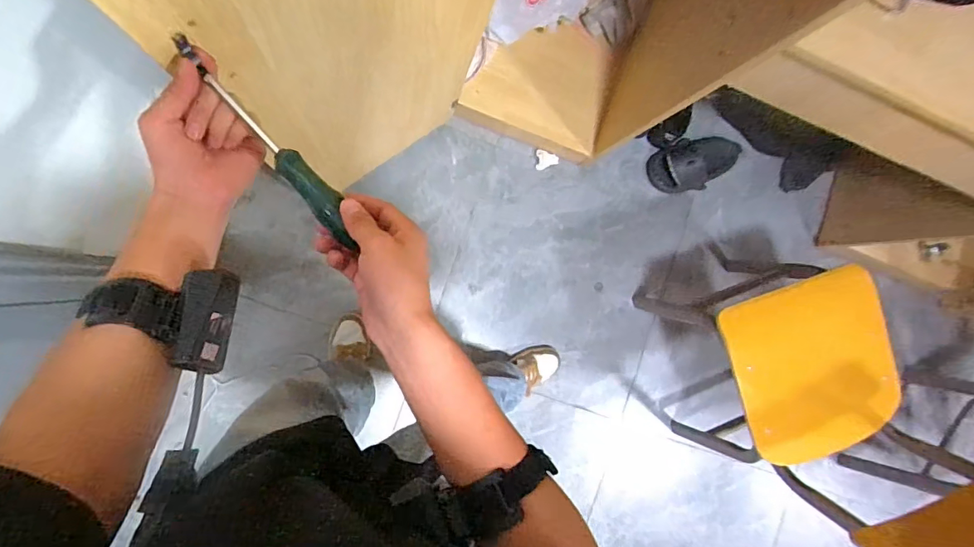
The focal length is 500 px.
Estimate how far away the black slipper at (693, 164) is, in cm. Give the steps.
Edge pixels: (645, 168), (741, 153)
Physical span parallel to the image plane ≈ 27.3 cm
Span in pixels = √((741 - 645)² + (168 - 153)²) = 97 px
Depth = focal length · physical span / span in pixels = 500 · 27.3 / 97 = 140.7 cm
